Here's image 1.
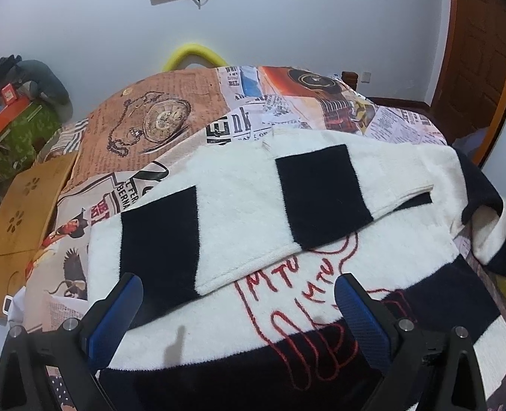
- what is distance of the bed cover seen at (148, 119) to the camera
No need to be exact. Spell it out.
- Fifty-one centimetres
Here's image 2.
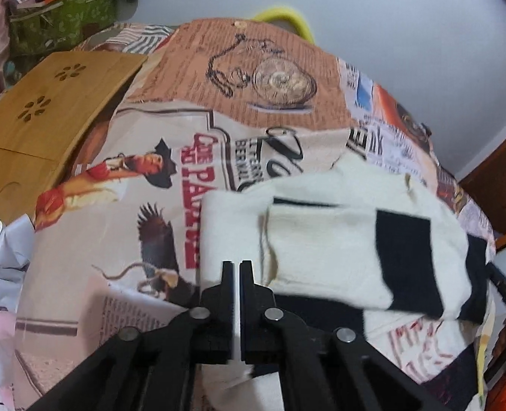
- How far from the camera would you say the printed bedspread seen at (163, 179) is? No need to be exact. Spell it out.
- Twenty-three centimetres
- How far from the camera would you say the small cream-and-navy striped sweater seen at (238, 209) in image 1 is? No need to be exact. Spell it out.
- Twenty-five centimetres
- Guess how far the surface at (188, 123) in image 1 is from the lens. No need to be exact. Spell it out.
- Forty-seven centimetres
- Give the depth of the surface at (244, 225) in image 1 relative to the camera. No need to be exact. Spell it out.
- Twenty-three centimetres
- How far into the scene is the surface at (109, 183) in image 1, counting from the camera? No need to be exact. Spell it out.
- Forty centimetres
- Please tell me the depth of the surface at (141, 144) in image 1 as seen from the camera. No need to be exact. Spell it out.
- Forty-eight centimetres
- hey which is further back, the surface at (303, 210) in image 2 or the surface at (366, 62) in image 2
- The surface at (366, 62) in image 2
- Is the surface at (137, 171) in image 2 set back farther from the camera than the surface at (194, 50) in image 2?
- No
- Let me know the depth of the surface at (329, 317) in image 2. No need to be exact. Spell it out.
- Sixteen centimetres
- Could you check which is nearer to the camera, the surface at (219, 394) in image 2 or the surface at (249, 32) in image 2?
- The surface at (219, 394) in image 2
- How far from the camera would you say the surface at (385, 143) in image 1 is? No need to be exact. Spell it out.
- Twenty-eight centimetres
